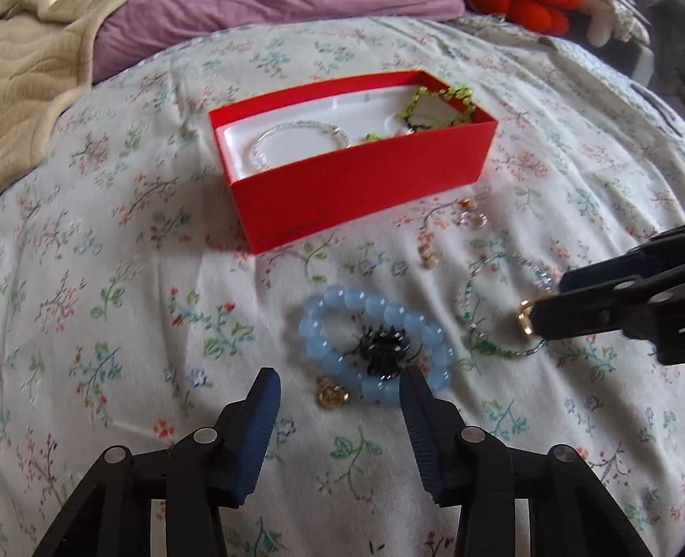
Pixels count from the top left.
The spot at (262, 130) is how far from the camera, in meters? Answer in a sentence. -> The spot at (262, 130) sits 0.194m from the camera.
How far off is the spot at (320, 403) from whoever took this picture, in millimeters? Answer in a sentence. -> The spot at (320, 403) lies at roughly 138mm from the camera.
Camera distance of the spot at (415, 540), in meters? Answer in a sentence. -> The camera is separated from the spot at (415, 540) by 0.099m.
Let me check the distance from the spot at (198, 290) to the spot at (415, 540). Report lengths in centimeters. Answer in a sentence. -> Measured point to point, the spot at (198, 290) and the spot at (415, 540) are 16.7cm apart.
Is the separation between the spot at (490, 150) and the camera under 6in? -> no
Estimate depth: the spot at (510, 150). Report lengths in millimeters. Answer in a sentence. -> Seen from the camera, the spot at (510, 150) lies at a depth of 244mm.
